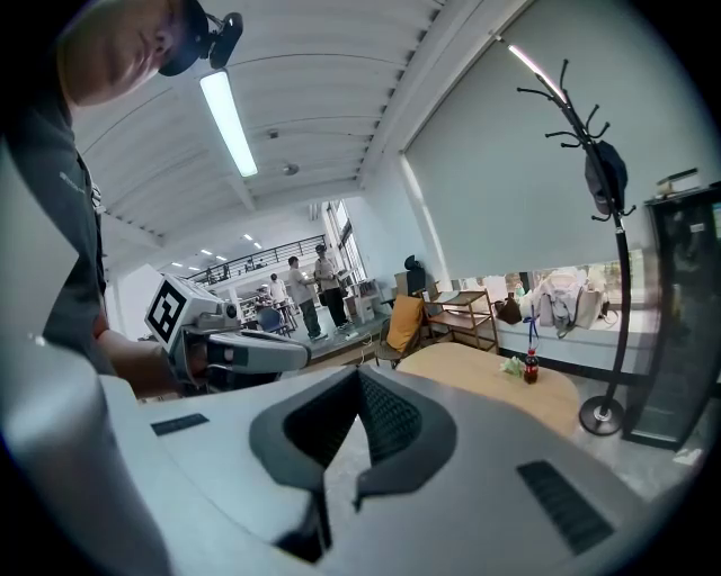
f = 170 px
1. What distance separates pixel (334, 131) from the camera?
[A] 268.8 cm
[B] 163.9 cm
[B]
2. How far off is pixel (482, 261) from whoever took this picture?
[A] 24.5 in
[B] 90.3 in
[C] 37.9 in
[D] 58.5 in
[D]
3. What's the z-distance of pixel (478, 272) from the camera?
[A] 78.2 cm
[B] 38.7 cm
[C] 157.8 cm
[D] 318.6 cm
[C]
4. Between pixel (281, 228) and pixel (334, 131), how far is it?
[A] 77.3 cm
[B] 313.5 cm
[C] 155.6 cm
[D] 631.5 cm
[B]
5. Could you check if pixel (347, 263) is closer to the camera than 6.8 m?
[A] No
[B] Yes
[B]
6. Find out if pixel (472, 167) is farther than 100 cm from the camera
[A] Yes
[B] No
[A]
